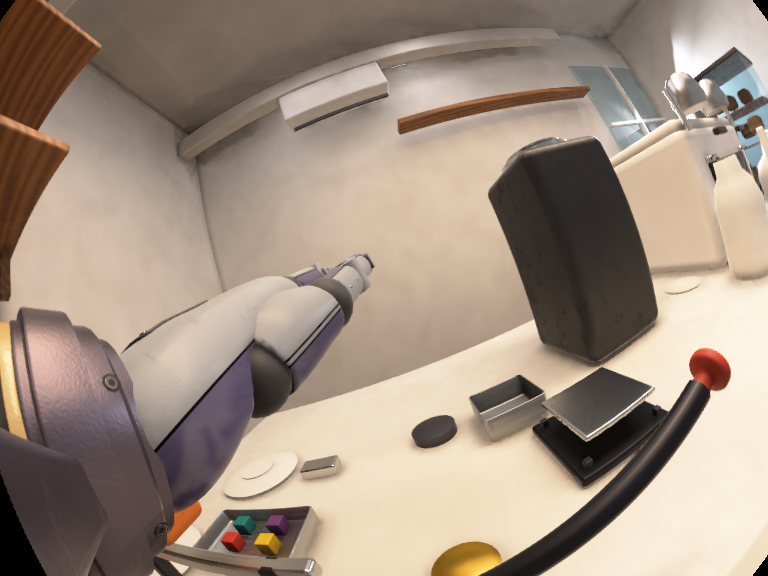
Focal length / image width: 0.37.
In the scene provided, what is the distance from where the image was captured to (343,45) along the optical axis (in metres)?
1.82

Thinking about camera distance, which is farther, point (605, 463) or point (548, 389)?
point (548, 389)

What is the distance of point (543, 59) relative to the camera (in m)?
1.96

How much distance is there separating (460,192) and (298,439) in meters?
1.91

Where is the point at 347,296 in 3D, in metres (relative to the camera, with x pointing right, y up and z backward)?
(-0.015, -0.004, -0.119)

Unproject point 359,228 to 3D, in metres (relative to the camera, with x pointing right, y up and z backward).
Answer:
(-0.180, 0.437, -2.033)

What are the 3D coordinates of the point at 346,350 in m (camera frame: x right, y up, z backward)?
(-0.276, -0.460, -2.029)

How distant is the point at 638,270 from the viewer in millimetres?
485

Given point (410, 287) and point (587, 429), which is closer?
point (587, 429)

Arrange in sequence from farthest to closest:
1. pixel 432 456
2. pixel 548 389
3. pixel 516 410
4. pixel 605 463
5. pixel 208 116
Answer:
pixel 208 116
pixel 548 389
pixel 432 456
pixel 516 410
pixel 605 463

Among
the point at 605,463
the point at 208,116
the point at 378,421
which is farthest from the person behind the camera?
the point at 208,116

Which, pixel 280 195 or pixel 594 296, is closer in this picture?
pixel 594 296

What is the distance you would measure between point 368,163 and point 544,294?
5.829ft

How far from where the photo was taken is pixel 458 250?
199.3 centimetres

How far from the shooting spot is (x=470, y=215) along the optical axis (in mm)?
1991

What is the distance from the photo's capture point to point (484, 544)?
8.37 inches

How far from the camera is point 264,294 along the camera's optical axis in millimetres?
97

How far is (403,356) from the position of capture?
2.01 meters

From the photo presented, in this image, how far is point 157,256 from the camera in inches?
55.32

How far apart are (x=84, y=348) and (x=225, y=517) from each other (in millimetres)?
622

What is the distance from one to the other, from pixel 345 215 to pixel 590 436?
2.00 m

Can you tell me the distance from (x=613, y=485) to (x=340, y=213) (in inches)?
83.10

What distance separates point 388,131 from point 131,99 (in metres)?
2.18
